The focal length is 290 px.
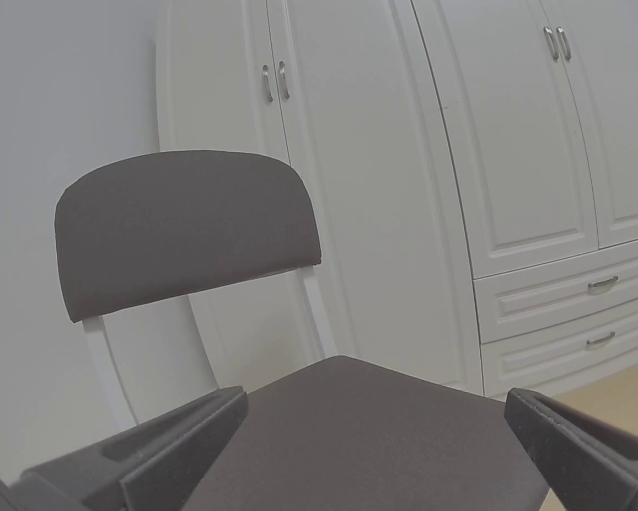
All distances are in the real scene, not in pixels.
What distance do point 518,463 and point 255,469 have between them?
0.234 m

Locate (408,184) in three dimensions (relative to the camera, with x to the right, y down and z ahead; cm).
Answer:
(21.4, -17.5, 65.9)

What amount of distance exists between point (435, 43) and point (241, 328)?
0.938 meters

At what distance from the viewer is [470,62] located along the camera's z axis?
57.6 cm

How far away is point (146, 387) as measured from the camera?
831 mm

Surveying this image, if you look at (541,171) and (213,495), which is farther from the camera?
(541,171)

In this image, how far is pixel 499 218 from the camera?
61.7 centimetres

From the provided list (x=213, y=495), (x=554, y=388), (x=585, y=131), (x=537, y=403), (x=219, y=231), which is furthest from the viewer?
(x=554, y=388)

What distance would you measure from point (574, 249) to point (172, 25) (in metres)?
1.395

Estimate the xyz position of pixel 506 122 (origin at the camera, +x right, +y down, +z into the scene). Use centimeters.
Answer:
(46.1, -34.1, 57.9)

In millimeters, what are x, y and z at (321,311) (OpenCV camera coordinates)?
(3, 98, 499)

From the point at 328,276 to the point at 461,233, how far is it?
356 mm

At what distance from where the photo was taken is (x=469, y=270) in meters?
0.651

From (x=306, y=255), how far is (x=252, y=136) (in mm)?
433

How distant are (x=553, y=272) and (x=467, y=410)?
23.42 inches

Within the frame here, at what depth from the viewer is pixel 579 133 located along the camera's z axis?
530 millimetres

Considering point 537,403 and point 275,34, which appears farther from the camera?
point 275,34

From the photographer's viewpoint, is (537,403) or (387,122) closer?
(537,403)

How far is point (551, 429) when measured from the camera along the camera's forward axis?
5.4 cm

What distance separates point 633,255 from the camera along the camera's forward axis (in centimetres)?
52.0

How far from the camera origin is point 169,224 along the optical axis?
380mm

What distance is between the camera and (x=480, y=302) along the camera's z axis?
652mm

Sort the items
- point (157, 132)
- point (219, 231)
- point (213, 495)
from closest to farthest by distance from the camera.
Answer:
1. point (213, 495)
2. point (219, 231)
3. point (157, 132)
